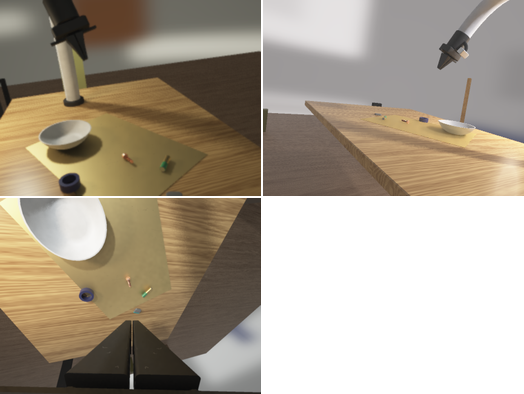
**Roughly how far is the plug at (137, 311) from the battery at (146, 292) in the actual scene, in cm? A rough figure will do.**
~11 cm

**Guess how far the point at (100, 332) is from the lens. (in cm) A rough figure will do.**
~50 cm

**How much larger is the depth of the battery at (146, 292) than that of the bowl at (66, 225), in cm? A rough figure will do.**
~17 cm

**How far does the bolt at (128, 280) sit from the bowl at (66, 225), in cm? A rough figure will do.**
~22 cm

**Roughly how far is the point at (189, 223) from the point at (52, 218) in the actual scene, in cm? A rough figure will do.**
~37 cm

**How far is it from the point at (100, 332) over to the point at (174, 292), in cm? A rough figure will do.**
~41 cm

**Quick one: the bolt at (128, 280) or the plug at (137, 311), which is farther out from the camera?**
the plug

